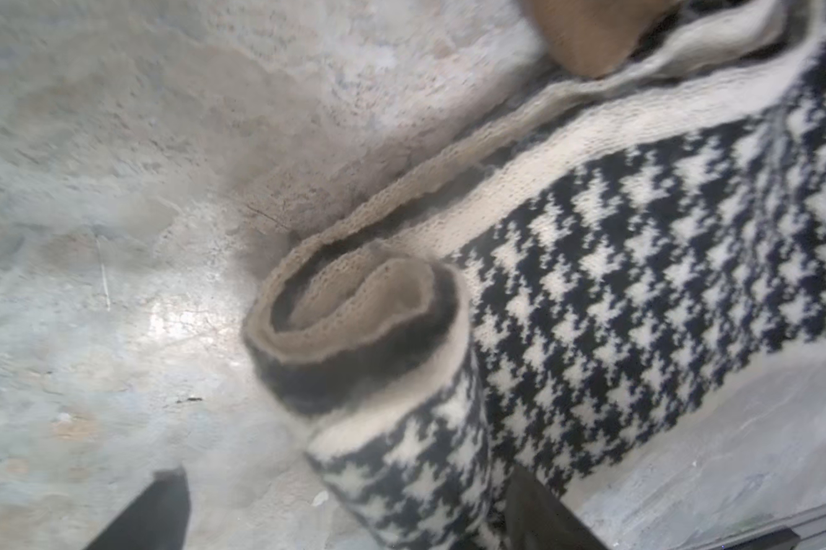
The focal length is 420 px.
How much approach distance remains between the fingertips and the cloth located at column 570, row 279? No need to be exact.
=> 10 centimeters.
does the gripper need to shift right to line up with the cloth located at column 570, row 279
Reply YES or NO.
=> YES.
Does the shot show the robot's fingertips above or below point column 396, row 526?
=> Above.
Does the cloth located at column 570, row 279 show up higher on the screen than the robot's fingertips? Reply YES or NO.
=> YES.
